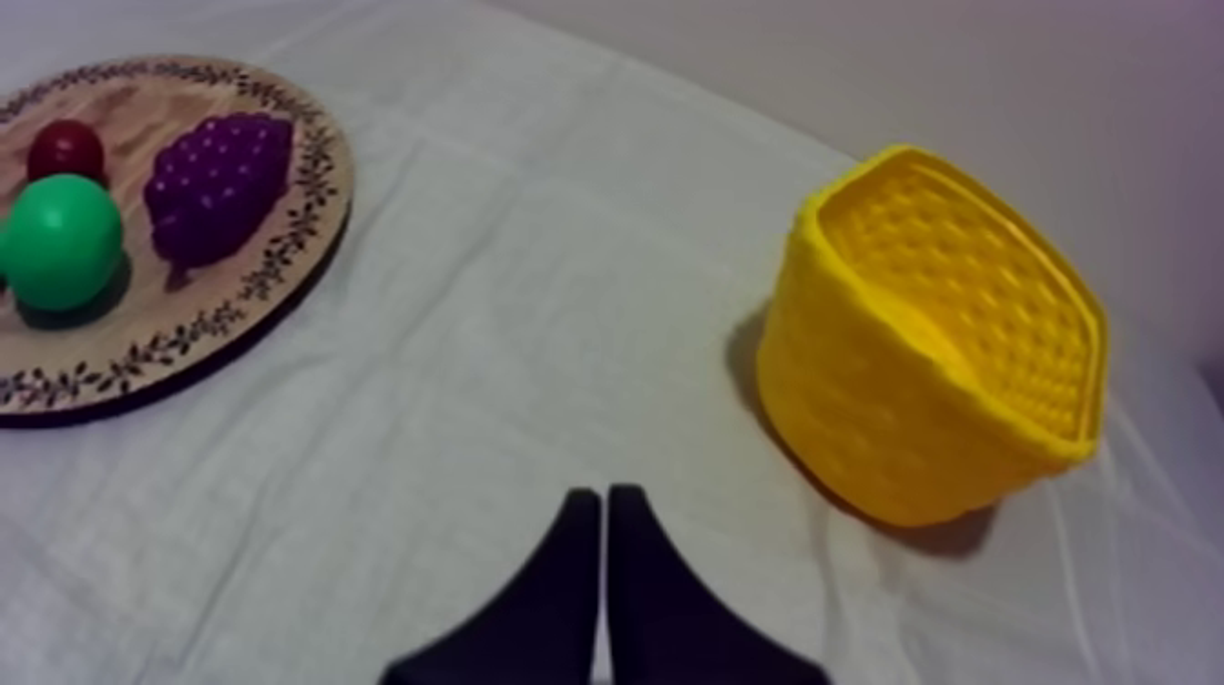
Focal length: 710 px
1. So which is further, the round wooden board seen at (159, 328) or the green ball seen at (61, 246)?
the round wooden board
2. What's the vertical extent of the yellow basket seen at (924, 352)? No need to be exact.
10 cm
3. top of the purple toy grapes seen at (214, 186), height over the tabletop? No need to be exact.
5 cm
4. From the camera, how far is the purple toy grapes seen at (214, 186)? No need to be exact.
28 cm
